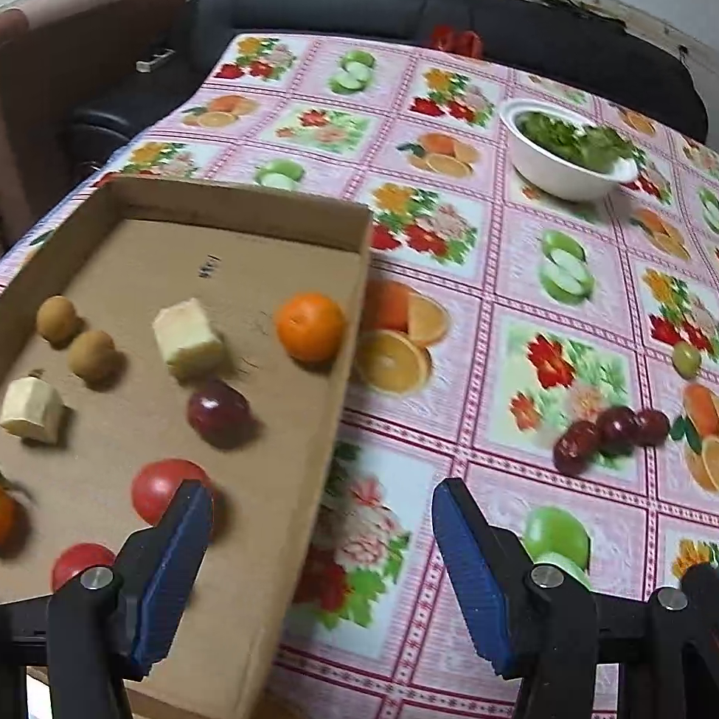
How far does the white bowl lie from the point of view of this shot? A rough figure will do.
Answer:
Roughly 32 cm from the viewpoint.
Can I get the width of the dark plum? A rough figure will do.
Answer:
4 cm, roughly.
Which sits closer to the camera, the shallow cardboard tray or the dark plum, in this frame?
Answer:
The shallow cardboard tray.
